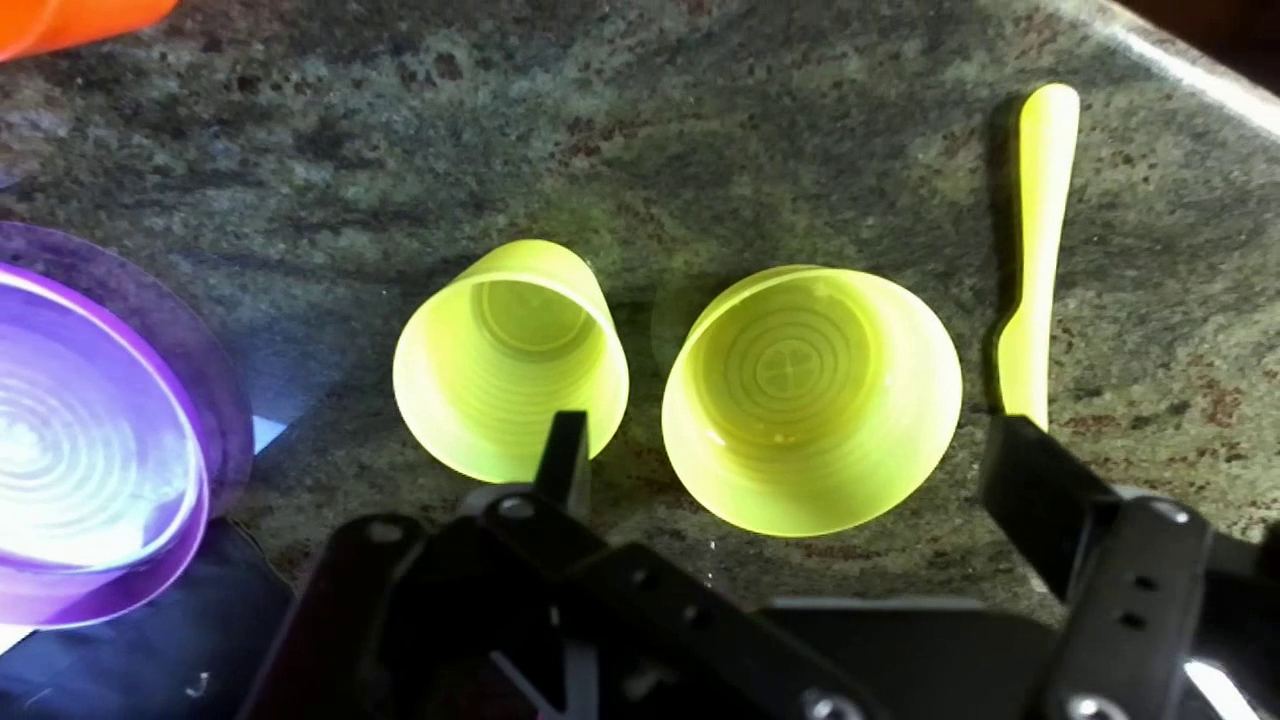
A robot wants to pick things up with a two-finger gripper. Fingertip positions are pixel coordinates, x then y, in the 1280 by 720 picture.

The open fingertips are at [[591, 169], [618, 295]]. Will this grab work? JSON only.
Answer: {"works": false, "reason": "slips"}

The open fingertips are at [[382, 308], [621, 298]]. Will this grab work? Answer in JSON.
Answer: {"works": true}

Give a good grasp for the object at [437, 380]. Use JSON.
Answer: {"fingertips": [[450, 255], [553, 457]]}

